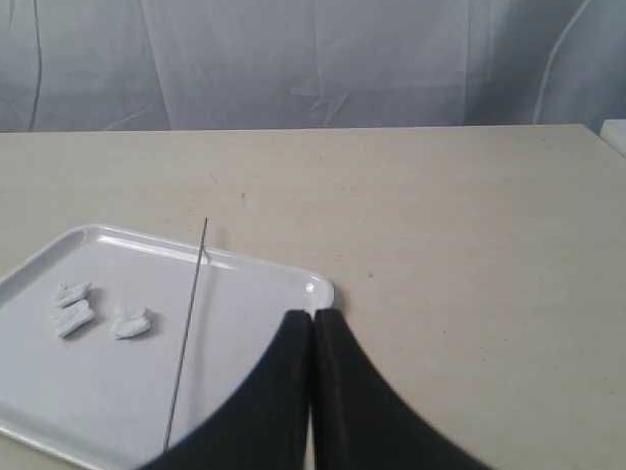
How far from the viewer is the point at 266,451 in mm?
65

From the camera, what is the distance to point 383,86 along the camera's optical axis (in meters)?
0.73

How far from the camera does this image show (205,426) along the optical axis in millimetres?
72

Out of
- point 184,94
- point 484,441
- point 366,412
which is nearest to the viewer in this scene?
point 366,412

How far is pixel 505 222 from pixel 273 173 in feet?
0.83

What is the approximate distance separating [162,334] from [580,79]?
67.4 cm

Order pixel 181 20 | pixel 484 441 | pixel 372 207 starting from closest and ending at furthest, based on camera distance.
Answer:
pixel 484 441
pixel 372 207
pixel 181 20

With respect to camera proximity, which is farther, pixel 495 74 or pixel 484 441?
pixel 495 74

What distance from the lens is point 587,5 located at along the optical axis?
660 mm

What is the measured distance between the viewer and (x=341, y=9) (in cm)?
67.6

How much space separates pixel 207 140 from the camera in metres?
0.65

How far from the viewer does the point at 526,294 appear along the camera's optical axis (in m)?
0.39

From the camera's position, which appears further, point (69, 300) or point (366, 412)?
point (69, 300)

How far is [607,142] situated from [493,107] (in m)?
0.18

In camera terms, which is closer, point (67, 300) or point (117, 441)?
point (117, 441)

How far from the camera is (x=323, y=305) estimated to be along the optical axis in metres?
0.38

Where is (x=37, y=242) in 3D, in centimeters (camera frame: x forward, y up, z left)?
(46.9, -0.6, 25.5)

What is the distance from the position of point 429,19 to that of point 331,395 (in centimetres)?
69.4

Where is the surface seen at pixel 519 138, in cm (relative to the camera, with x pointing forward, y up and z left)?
(62.0, 12.0, -25.8)

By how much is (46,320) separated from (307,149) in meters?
0.35

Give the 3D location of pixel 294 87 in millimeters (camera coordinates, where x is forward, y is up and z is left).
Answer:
(744, 222, 27)

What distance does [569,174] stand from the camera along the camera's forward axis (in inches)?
21.43

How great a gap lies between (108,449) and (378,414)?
0.27 m
